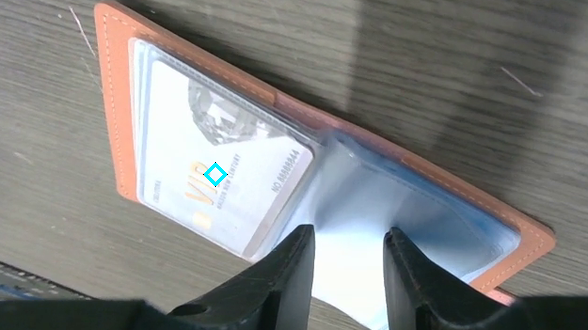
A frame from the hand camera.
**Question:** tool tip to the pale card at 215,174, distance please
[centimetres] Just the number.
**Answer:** 5.2

